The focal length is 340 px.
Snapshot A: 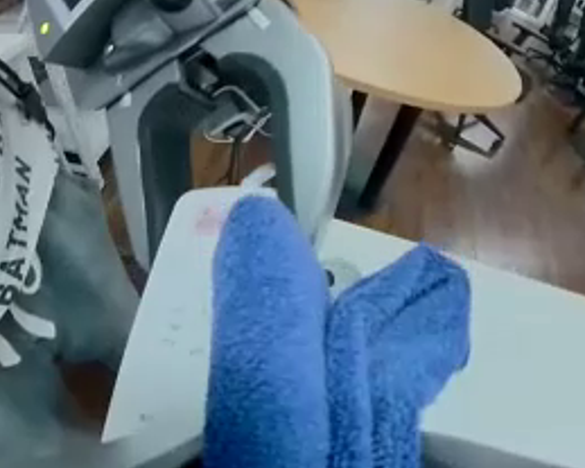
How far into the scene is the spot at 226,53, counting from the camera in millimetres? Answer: Approximately 129 mm.
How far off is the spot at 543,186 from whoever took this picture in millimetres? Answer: Approximately 1850 mm.
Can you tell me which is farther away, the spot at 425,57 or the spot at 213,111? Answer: The spot at 425,57.
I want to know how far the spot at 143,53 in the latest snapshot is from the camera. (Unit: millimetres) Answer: Approximately 134 mm.
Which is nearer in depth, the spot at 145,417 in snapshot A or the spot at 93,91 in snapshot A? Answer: The spot at 145,417 in snapshot A.
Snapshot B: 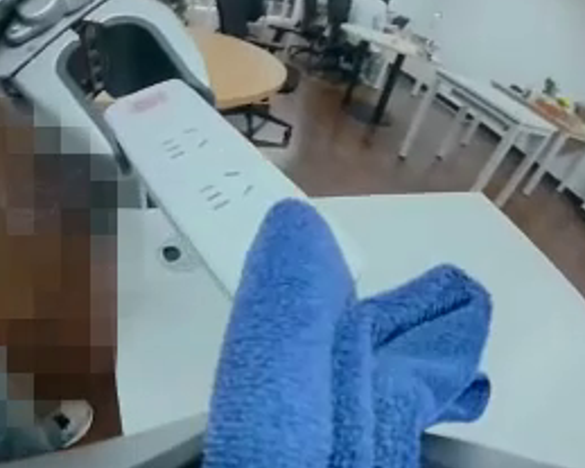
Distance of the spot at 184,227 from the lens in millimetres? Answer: Approximately 116 mm.
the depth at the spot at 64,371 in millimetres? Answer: Approximately 854 mm.
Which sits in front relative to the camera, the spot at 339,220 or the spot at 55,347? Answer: The spot at 339,220.
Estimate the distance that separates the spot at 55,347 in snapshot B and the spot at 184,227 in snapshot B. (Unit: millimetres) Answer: Approximately 1107 mm.
